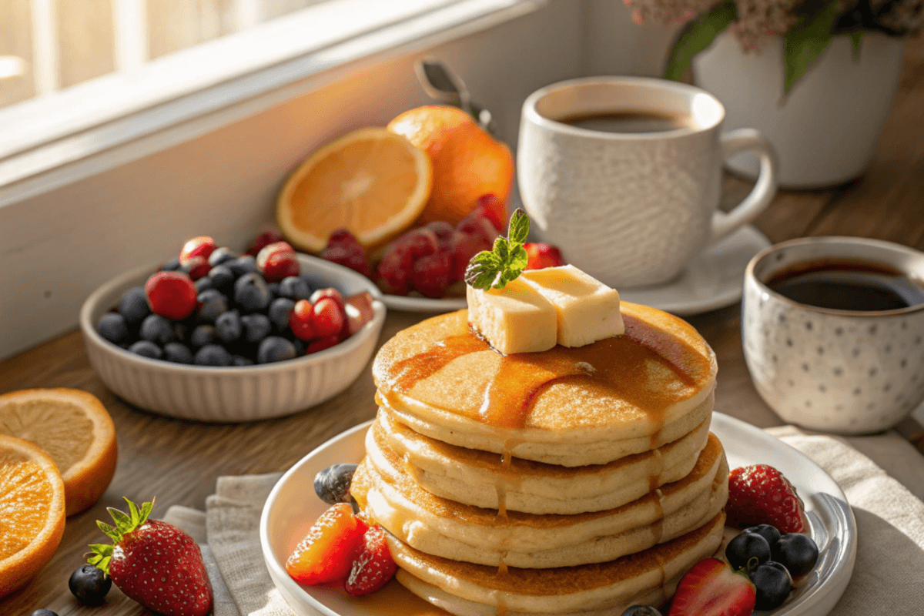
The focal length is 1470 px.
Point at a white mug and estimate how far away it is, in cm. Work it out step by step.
Position in the image: (633, 176)
Opposite edges: (517, 160), (771, 197)
Span in pixels = √((771 - 517)² + (197 - 160)²) = 257 px
Physical span ≈ 12.5 cm
Distance = focal length × physical span / span in pixels = 1470 × 12.5 / 257 = 71.5 cm
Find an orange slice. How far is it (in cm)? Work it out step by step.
Position in the image: (356, 190)
Opposite edges: (278, 220), (430, 162)
Span in pixels = √((430 - 278)² + (220 - 162)²) = 163 px
Physical span ≈ 8.3 cm
Distance = focal length × physical span / span in pixels = 1470 × 8.3 / 163 = 74.9 cm
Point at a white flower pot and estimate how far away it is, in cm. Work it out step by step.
Position in the image: (811, 106)
Opposite edges: (697, 84), (887, 114)
Span in pixels = √((887 - 697)² + (114 - 84)²) = 192 px
Physical span ≈ 10.8 cm
Distance = focal length × physical span / span in pixels = 1470 × 10.8 / 192 = 82.7 cm
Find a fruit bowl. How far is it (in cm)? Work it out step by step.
Position in the image: (232, 379)
Opposite edges: (94, 369), (371, 355)
Span in pixels = √((371 - 94)² + (369 - 355)²) = 277 px
Physical span ≈ 11.8 cm
Distance = focal length × physical span / span in pixels = 1470 × 11.8 / 277 = 62.6 cm
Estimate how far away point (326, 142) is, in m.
0.790
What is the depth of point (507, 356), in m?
0.518
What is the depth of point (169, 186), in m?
0.715
